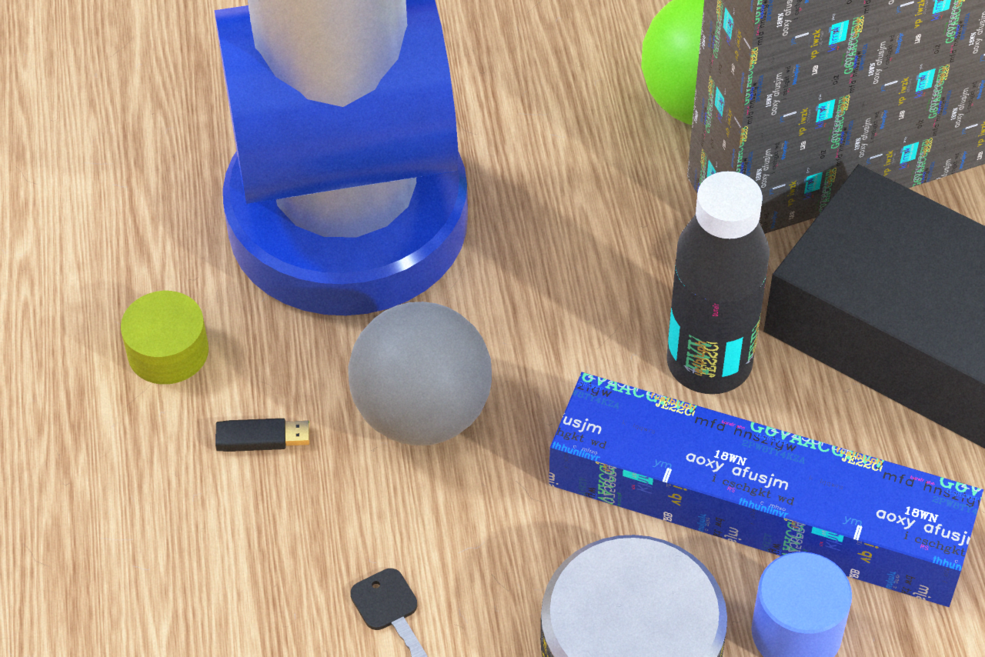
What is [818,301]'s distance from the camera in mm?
1091

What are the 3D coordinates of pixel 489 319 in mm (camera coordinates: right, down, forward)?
(-2, -5, 1144)

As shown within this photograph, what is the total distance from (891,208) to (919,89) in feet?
0.21

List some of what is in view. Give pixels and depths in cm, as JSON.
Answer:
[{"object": "box", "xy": [764, 487], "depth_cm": 104.0}, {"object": "bottle", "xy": [719, 286], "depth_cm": 104.3}]

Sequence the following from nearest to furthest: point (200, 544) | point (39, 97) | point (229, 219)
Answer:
point (200, 544) < point (229, 219) < point (39, 97)

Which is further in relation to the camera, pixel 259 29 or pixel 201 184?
pixel 201 184

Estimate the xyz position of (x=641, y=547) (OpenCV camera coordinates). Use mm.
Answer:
(69, 102, 1022)

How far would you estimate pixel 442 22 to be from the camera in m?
1.27

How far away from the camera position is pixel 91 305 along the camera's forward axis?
1.15 m

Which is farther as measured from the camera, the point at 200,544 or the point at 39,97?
the point at 39,97

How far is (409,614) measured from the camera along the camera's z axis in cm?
104.0

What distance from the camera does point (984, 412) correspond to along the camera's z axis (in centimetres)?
107.3

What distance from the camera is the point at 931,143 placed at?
3.832ft

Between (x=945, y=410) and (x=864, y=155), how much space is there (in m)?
0.15

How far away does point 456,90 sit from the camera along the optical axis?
1.24m

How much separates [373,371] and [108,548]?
15.5 centimetres

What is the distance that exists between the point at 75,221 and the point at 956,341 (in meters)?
0.47

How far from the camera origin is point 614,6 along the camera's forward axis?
1.28 m
